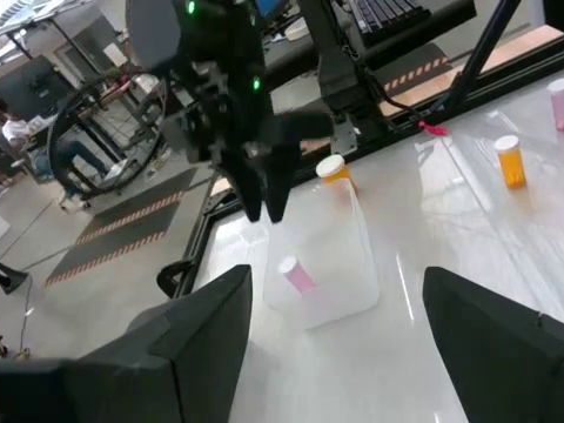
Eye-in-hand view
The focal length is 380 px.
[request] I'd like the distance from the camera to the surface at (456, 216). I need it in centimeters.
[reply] Looks like 45.6 centimeters.
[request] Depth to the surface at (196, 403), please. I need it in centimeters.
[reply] Depth: 6.7 centimeters.
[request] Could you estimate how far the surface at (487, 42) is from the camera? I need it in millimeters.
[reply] About 549 millimeters.
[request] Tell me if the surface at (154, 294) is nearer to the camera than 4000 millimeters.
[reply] Yes
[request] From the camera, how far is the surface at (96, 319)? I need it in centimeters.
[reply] It's roughly 254.1 centimeters from the lens.
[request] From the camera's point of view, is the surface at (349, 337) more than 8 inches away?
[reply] Yes
